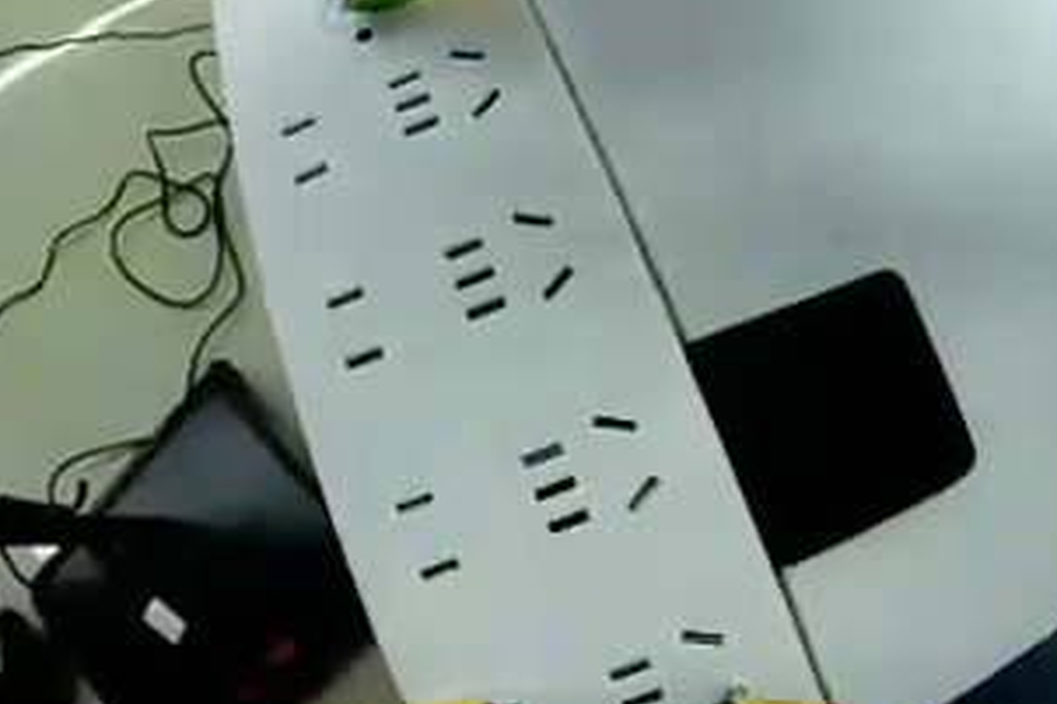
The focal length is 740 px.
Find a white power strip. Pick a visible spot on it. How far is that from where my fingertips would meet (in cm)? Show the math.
Where the fingertips would meet: at (581, 647), depth: about 12.4 cm
White power strip: at (526, 478), depth: about 13.0 cm
Forward = object depth - fingertip depth = 13.0 - 12.4 = 0.6 cm
Right of the fingertips: about -1.0 cm
Down from the fingertips: about -3.0 cm
Distance = sqrt(forward^2 + right^2 + down^2) = sqrt(0.6^2 + (-1.0)^2 + (-3.0)^2) = 3.2 cm
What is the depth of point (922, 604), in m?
0.142
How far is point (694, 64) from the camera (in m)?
0.165
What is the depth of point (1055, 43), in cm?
17.9
